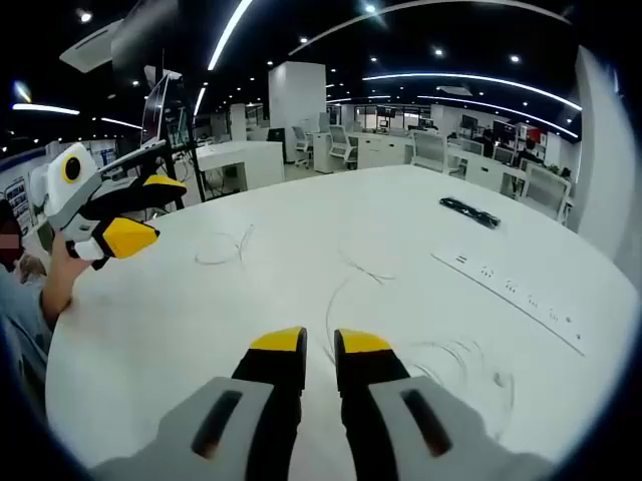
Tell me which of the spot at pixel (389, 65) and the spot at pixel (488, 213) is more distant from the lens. the spot at pixel (389, 65)
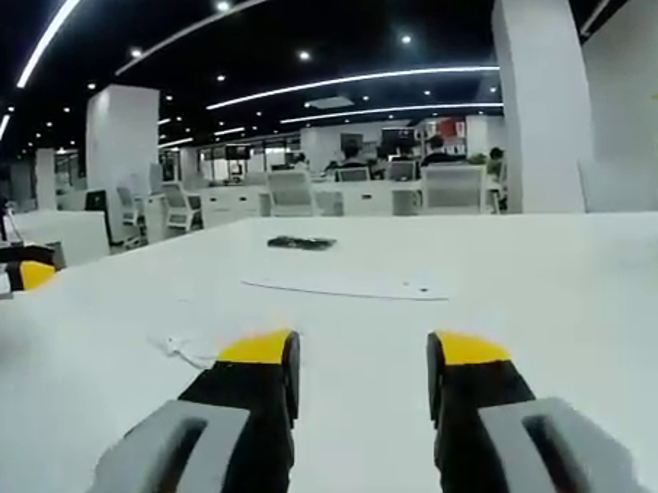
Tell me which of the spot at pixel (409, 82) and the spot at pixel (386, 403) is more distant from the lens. the spot at pixel (409, 82)
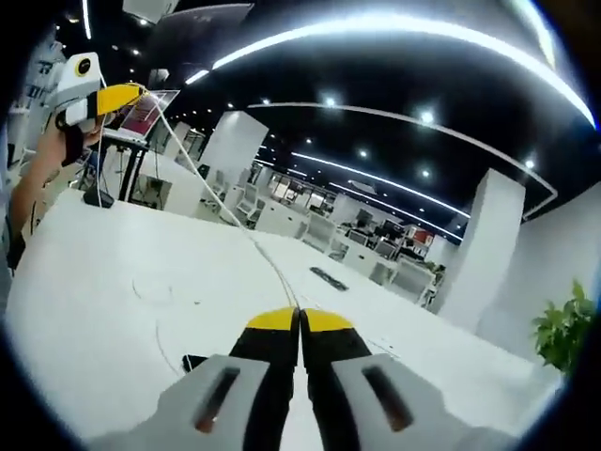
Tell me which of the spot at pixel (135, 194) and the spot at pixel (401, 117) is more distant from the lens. the spot at pixel (401, 117)
